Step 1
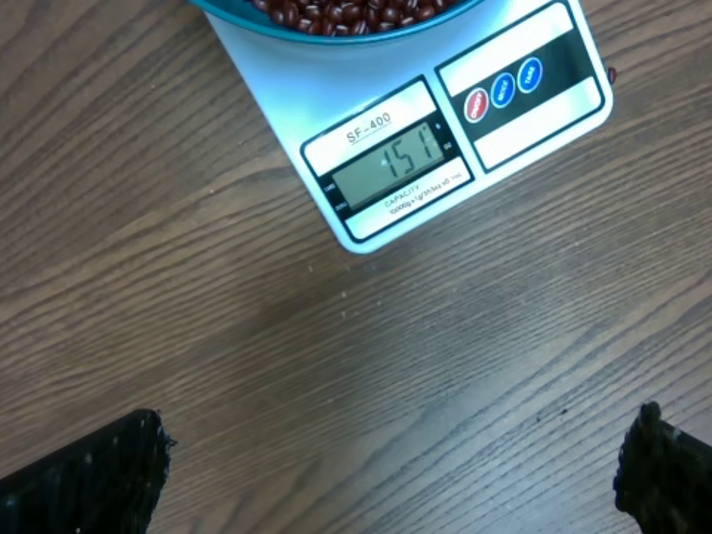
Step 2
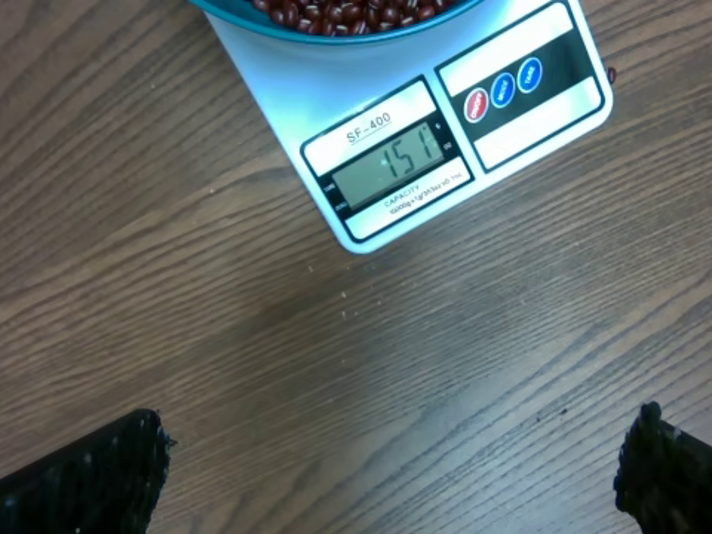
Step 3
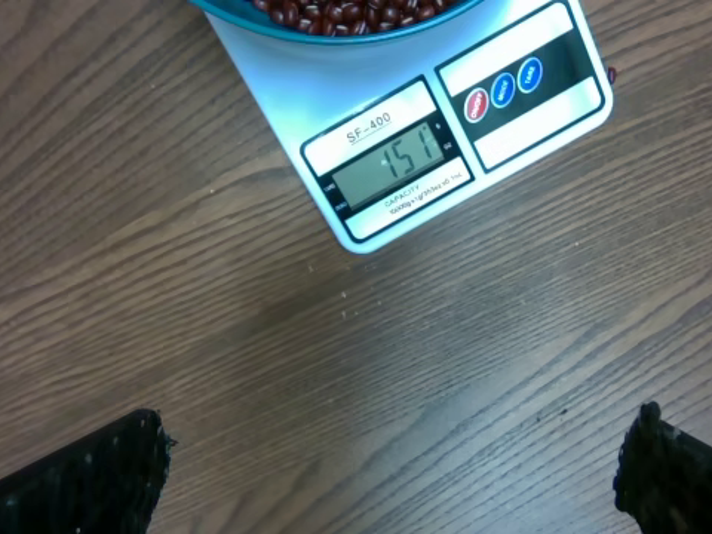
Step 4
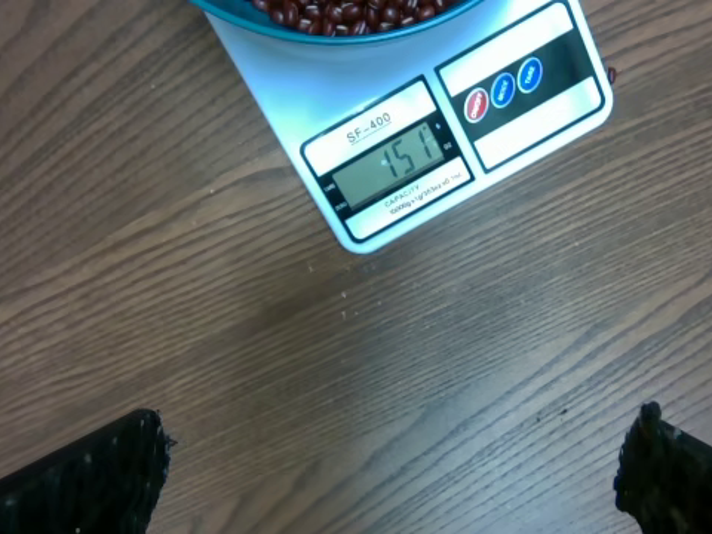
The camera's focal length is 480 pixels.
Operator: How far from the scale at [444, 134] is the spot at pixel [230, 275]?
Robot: 5.3 inches
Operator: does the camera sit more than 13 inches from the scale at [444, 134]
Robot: No
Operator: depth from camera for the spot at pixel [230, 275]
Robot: 10.5 inches
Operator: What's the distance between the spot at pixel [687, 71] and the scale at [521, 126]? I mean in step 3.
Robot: 3.8 inches
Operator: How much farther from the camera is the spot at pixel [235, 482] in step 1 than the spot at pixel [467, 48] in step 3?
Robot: 2.8 inches
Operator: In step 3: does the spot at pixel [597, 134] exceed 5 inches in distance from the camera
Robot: Yes
